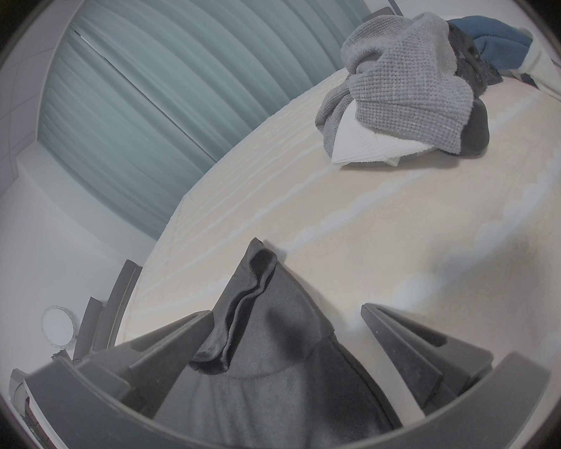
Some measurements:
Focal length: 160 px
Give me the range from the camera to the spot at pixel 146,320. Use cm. About 30.2 cm
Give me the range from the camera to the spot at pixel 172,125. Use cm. About 108.3 cm
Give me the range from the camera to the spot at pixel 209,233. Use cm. About 31.1 cm
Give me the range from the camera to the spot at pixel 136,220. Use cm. About 182.6 cm
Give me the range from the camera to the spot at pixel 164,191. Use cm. About 153.6 cm
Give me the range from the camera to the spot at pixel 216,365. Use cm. About 10.7 cm
